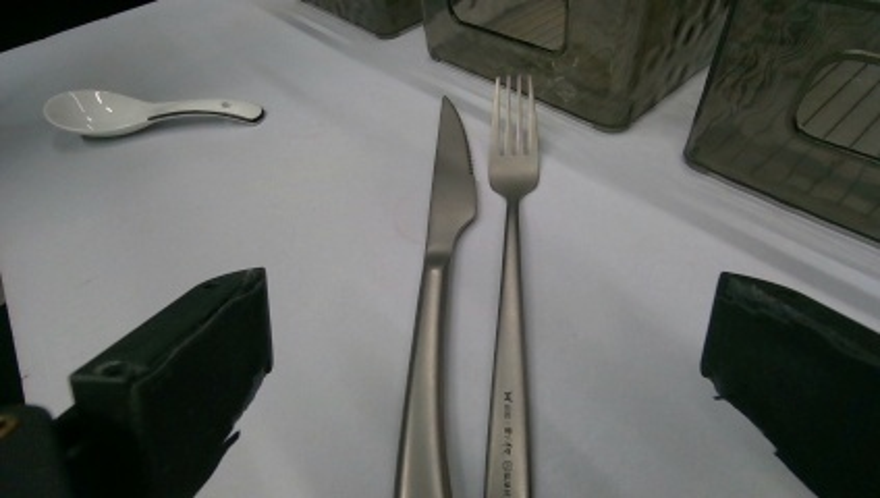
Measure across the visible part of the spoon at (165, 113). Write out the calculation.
Physical span ≈ 13.9 cm
Edges: (44, 113), (262, 113)
Apparent span = 262 - 44 = 218 px
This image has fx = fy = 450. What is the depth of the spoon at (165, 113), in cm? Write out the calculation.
Depth = focal length · physical span / apparent span = 450 · 13.9 / 218 = 28.7 cm
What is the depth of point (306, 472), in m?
0.138
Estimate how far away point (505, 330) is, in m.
0.158
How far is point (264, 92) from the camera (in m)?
0.304
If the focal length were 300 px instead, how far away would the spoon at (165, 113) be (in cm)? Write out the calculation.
Depth = focal length · physical span / apparent span = 300 · 13.9 / 218 = 19.1 cm
